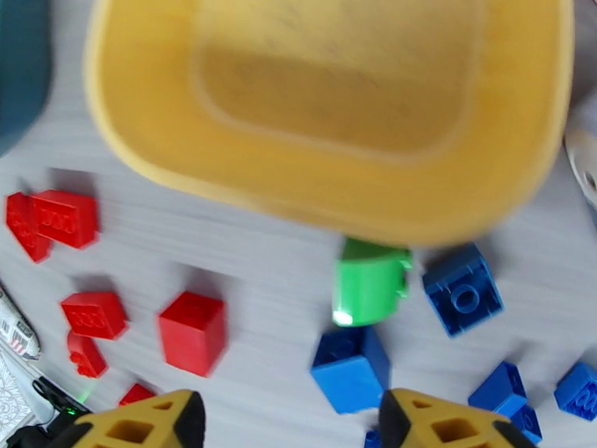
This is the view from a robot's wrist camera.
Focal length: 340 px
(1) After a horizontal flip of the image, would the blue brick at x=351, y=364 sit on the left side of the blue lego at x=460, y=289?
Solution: No.
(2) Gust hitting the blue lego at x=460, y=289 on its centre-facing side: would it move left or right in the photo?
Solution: Right.
